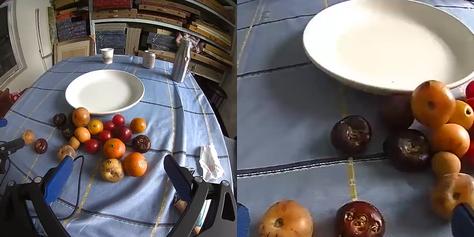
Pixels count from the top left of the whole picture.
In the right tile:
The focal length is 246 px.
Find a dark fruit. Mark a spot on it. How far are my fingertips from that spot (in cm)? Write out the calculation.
Where the fingertips would meet: pixel (349, 201), depth ≈ 13.1 cm
Dark fruit: pixel (360, 224), depth ≈ 18.7 cm
Forward = object depth - fingertip depth = 18.7 - 13.1 = 5.6 cm
Right of the fingertips ≈ 0.8 cm
Down from the fingertips ≈ 3.4 cm
Total distance = sqrt(forward^2 + right^2 + down^2) = sqrt(5.6^2 + 0.8^2 + 3.4^2) = 6.6 cm
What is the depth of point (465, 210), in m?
0.098
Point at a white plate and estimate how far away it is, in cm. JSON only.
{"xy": [465, 62], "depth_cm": 30.4}
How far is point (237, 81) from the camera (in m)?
0.327
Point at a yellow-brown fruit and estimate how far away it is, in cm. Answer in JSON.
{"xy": [286, 226], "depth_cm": 17.8}
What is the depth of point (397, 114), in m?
0.242
